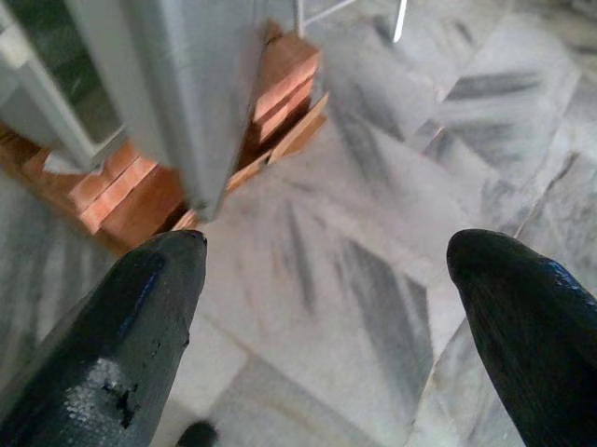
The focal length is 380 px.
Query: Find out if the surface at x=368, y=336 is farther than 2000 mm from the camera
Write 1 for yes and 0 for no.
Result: 0
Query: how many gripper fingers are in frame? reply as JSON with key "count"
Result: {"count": 2}
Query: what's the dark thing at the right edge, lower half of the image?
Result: It's one of the gripper's own fingers.
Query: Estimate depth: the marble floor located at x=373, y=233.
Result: 869 mm.
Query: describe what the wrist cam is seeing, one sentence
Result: The camera looks down past two dark gripper fingers at a grey and white marble floor, with a grey metal frame or door and some reddish-brown blocks at the upper left.
